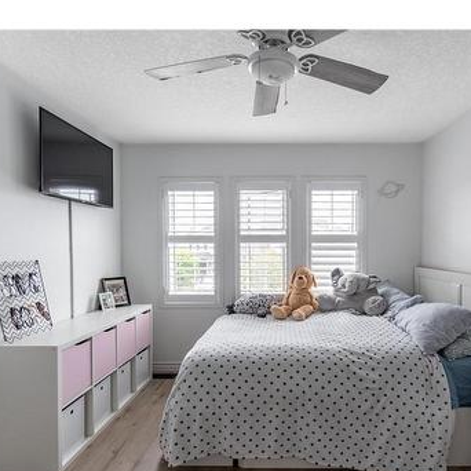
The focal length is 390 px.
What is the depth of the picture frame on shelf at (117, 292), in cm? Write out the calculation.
Opposite edges: (118, 276), (118, 307)
True size ≈ 29.8 cm
Size in pixels = 307 − 276 = 31 px
Depth = focal length × true size ÷ size in pixels = 390 × 29.8 ÷ 31 = 374.9 cm
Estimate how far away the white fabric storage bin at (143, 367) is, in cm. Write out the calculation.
Opposite edges: (147, 348), (134, 390)
True size ≈ 42.7 cm
Size in pixels = √((147 − 134)² + (390 − 348)²) = 44 px
Depth = focal length × true size ÷ size in pixels = 390 × 42.7 ÷ 44 = 378.5 cm
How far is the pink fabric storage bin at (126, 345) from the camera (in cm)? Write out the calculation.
Opposite edges: (126, 320), (126, 361)
True size ≈ 34.3 cm
Size in pixels = 361 − 320 = 41 px
Depth = focal length × true size ÷ size in pixels = 390 × 34.3 ÷ 41 = 326.3 cm
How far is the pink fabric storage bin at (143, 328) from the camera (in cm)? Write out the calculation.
Opposite edges: (144, 311), (144, 349)
True size ≈ 35.3 cm
Size in pixels = 349 − 311 = 38 px
Depth = focal length × true size ÷ size in pixels = 390 × 35.3 ÷ 38 = 362.3 cm
